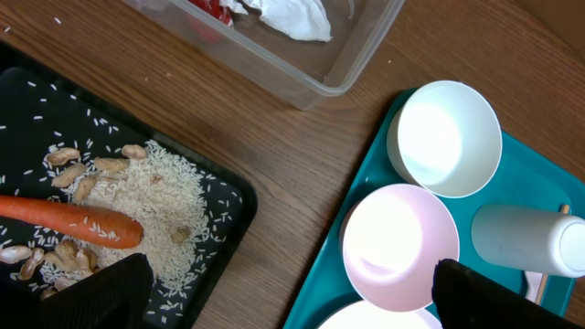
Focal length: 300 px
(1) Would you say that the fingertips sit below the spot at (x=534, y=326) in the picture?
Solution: no
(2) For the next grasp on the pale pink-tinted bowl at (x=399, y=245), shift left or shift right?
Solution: right
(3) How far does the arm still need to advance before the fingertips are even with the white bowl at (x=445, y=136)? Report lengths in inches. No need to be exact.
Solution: 10 in
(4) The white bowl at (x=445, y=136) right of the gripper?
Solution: yes
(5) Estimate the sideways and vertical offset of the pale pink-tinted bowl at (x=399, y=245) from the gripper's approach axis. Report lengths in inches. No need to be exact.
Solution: right: 5 in / down: 6 in
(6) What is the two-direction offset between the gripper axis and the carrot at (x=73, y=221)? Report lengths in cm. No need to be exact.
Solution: left: 19 cm / down: 8 cm
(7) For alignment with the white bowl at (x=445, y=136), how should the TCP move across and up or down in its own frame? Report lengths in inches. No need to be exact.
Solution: right: 7 in / down: 2 in
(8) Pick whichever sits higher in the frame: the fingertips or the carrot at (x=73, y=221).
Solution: the carrot at (x=73, y=221)
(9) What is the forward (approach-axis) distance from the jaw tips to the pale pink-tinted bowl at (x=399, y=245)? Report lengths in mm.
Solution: 182 mm
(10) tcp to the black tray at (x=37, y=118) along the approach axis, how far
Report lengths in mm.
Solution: 189 mm
